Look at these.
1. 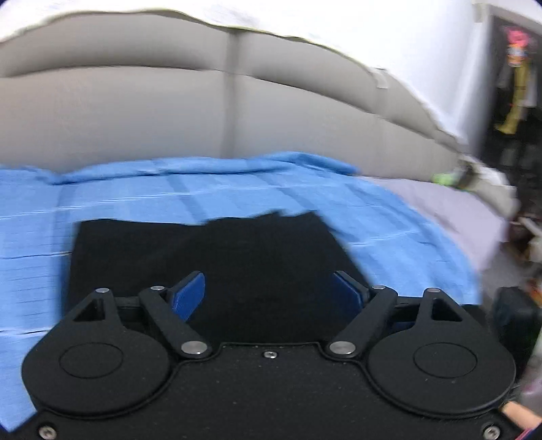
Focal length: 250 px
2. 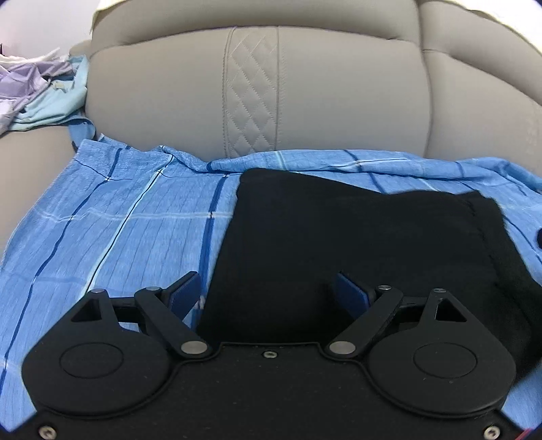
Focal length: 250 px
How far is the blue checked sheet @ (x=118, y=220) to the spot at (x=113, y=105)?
26.4 cm
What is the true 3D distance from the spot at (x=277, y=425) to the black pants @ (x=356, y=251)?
16.9 cm
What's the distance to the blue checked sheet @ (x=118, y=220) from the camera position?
25.9 cm
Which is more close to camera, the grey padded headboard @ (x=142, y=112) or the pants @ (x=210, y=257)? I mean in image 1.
The pants
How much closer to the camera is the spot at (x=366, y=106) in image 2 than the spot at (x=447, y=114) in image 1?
116.6 cm
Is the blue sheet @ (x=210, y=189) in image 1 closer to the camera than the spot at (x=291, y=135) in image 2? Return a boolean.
False
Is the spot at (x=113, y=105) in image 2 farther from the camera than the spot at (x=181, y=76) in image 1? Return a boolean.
False
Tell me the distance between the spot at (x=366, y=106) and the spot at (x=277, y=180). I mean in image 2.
24.9 cm
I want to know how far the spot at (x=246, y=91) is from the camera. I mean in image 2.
35.5 cm
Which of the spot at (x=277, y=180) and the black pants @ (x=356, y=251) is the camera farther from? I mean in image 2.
The spot at (x=277, y=180)
